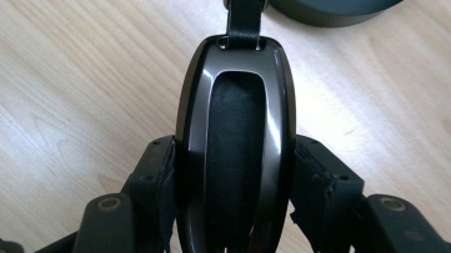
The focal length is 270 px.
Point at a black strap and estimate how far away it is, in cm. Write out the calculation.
Pixel: (246, 6)
Edges: (227, 22), (260, 22)
Size in the image = 260 − 227 = 33 px
Actual size ≈ 1.0 cm
Depth = focal length × actual size / size in the image = 270 × 1.0 / 33 = 8.2 cm
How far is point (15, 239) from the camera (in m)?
0.234
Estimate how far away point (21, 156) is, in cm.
22.7
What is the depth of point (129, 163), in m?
0.226
